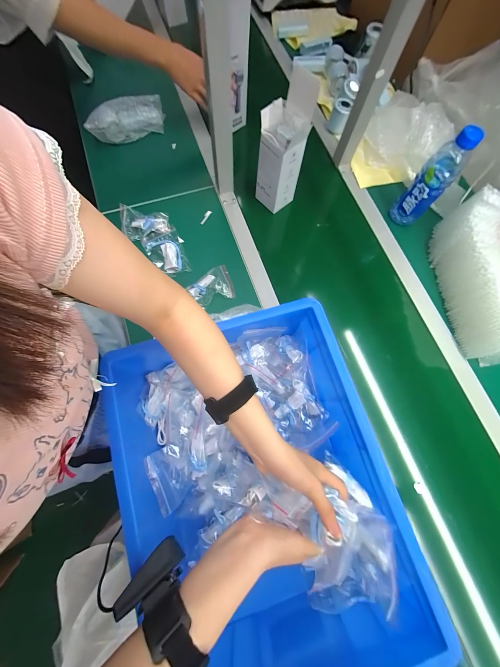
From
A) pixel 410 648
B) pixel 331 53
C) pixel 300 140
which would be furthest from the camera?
pixel 331 53

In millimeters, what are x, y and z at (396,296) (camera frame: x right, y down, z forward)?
(520, -133, 876)

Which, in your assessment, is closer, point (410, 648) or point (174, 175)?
point (410, 648)

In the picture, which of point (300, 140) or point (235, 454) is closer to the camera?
point (235, 454)

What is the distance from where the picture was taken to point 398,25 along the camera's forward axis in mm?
442

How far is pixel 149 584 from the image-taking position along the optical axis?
0.25 metres

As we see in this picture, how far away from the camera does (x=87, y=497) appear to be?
3.666ft

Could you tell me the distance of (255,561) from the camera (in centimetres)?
25.3

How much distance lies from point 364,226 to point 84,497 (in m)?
1.57

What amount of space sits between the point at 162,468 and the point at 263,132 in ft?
2.16

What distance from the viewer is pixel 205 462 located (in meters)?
0.43

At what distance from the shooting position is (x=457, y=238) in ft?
1.78

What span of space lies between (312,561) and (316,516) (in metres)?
0.22

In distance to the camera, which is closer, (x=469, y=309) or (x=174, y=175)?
(x=469, y=309)

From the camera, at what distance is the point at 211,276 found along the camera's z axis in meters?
0.55

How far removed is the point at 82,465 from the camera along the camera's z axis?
0.37m

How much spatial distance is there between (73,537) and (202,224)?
4.529ft

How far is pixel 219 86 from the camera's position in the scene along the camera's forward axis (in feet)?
2.05

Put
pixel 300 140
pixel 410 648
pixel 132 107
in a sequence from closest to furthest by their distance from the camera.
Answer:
1. pixel 410 648
2. pixel 300 140
3. pixel 132 107

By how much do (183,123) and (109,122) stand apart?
0.20m

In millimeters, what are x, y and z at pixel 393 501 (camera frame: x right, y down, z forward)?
(196, 229, 336)

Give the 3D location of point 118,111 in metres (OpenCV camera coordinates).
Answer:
(-0.328, -0.556, 0.615)

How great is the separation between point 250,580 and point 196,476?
0.20 m
